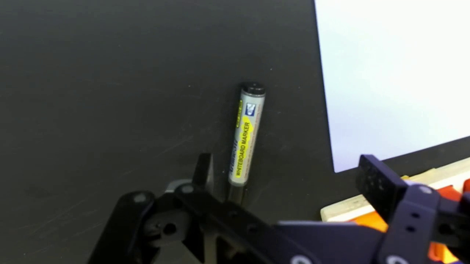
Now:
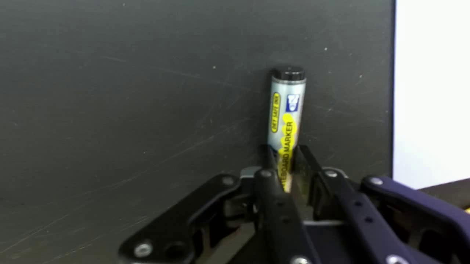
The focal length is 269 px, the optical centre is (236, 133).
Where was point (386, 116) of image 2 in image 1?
[322, 114]
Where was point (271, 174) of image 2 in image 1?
on the gripper
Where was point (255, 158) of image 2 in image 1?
[226, 150]
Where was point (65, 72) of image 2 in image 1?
[78, 94]
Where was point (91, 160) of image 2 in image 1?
[100, 158]
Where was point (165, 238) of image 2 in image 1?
on the gripper
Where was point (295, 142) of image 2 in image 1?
[252, 138]
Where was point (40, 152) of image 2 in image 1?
[61, 154]
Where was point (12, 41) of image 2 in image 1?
[38, 74]
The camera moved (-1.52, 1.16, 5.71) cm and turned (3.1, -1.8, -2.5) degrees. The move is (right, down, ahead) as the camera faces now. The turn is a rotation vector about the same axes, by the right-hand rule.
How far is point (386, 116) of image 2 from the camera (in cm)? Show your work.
Match in image 1: (322, 114)
Lens distortion: small
Corrected for the turn = (322, 114) rotated by (-3.1, 1.8, 2.5) degrees = (332, 132)
Disparity in x = 332 - 386 = -54 px
Pixels from centre = 332 - 236 = 96 px
Depth = (focal length * move right - pixels from centre * move ahead) / disparity = (269 * (-1.52) - 96 * 5.71) / (-54) = (-408.88 - 548.16) / (-54) = -957.04 / (-54) = 17.7 cm
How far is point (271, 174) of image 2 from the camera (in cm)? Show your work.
Match in image 1: it moves with the camera, so can't triangulate
Estimated depth: about 12.6 cm
